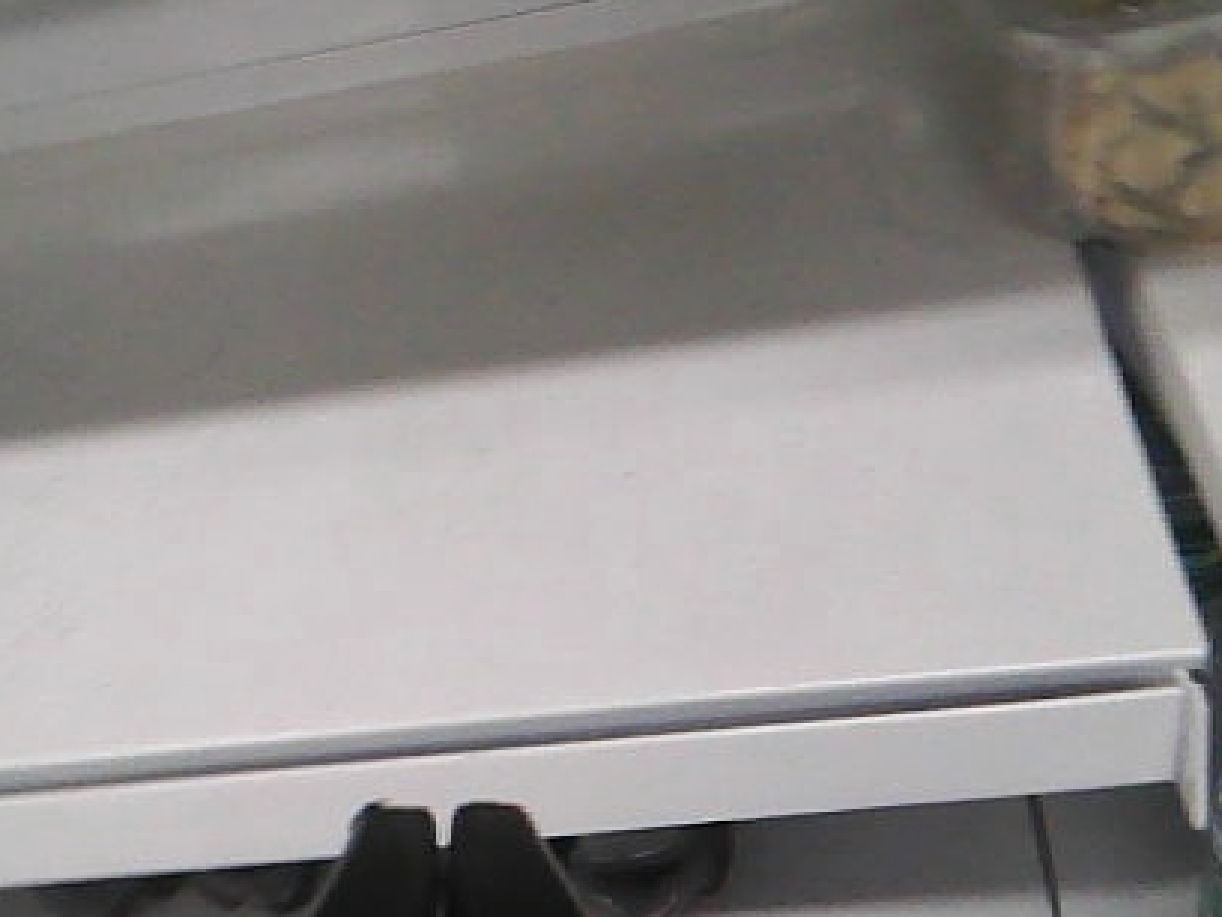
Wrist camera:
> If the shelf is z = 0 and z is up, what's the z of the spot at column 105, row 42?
approximately 0.041 metres
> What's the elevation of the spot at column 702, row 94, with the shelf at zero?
approximately 0.000 metres
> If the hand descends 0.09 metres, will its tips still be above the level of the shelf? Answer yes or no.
yes
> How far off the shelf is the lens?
approximately 0.288 metres
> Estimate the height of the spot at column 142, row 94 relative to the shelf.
approximately 0.017 metres
